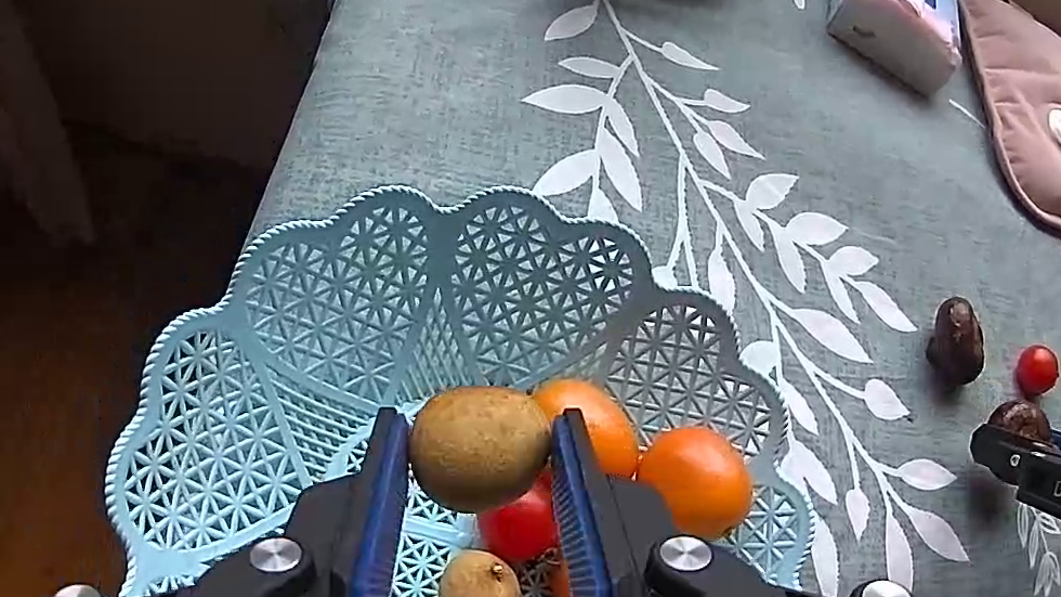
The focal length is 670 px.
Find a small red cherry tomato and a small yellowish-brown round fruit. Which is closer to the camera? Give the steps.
Small red cherry tomato: at (1037, 367), depth ≈ 26.6 cm
Small yellowish-brown round fruit: at (479, 441), depth ≈ 11.7 cm
Depths: 11.7 < 26.6
Closer to the camera: small yellowish-brown round fruit
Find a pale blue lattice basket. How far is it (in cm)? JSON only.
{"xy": [394, 299], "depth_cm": 22.8}
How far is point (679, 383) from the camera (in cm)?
23.4
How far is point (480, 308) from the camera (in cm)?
23.9
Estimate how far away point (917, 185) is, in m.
0.324
